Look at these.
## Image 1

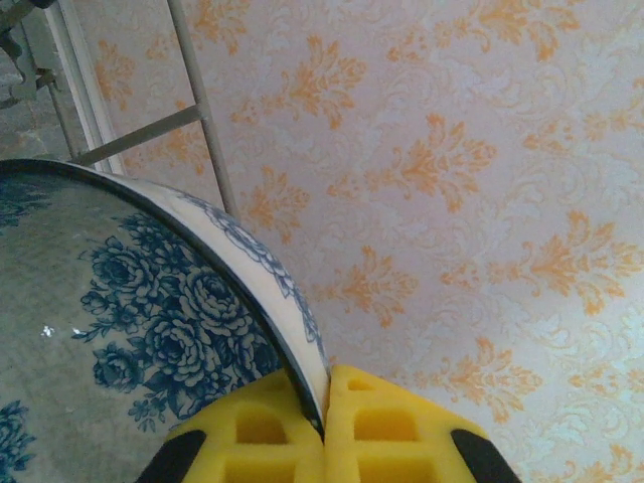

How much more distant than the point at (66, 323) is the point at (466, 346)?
about 130 mm
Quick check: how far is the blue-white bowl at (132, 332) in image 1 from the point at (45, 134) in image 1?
about 189 mm
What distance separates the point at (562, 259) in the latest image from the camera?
about 220 mm
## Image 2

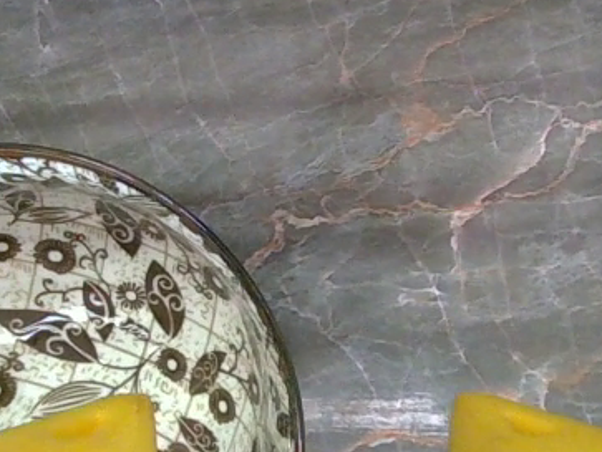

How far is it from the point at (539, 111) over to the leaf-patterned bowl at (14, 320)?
about 151 mm
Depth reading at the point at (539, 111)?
about 169 mm
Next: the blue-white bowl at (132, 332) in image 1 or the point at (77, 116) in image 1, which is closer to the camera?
the blue-white bowl at (132, 332) in image 1
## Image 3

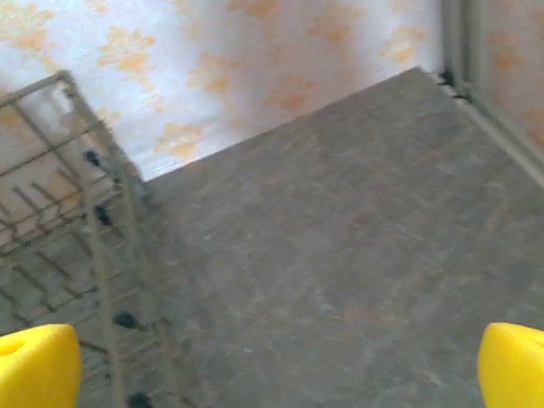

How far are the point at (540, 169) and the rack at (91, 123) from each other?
about 467 mm
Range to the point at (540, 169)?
about 477 mm
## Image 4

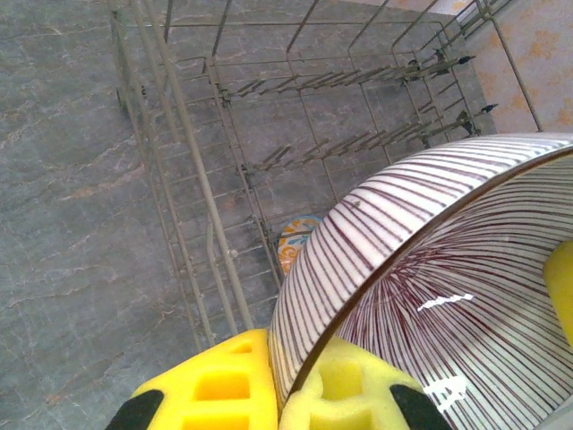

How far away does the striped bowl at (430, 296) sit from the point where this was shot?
about 132 mm
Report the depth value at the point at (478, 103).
about 689 mm
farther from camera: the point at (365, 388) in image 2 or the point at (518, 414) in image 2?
the point at (365, 388) in image 2
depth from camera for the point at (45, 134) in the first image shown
about 248 mm
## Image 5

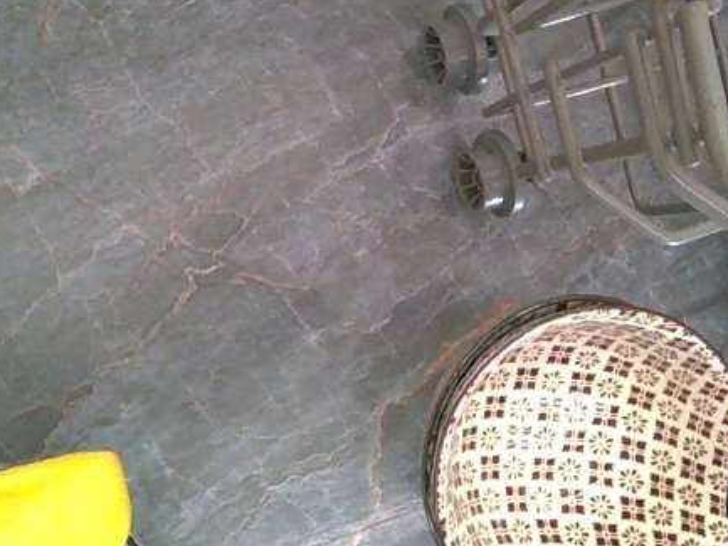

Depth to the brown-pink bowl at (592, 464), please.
about 270 mm
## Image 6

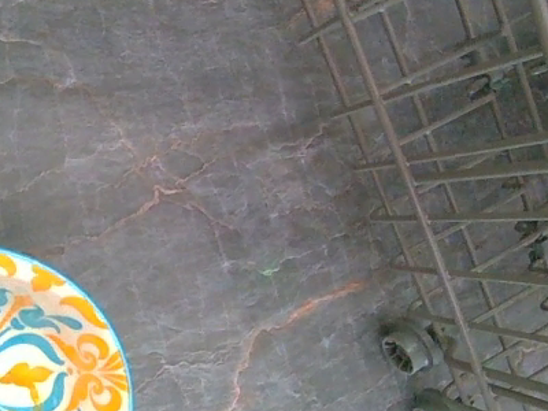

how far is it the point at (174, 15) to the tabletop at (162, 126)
about 58 mm
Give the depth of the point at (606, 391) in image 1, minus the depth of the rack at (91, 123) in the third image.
-271 mm
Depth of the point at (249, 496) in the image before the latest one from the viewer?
about 269 mm
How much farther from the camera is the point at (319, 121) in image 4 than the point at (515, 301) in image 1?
298 mm
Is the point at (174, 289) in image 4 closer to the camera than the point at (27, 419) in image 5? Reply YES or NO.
NO
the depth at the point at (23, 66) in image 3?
about 447 mm
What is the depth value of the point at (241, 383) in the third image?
about 391 mm
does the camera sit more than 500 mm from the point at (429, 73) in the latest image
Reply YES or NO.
NO
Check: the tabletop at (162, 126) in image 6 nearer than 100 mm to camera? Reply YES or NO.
NO
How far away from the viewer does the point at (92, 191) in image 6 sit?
about 259 mm
